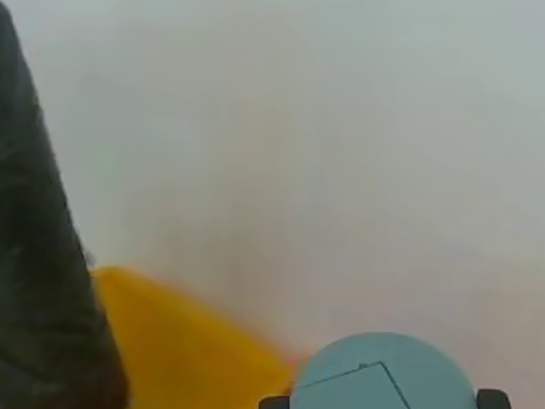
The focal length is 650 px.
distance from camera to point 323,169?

35.3cm or so.

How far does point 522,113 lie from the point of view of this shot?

I'd estimate 26.5cm.

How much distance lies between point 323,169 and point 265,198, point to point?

Around 5.1cm.

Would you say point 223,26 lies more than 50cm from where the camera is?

no

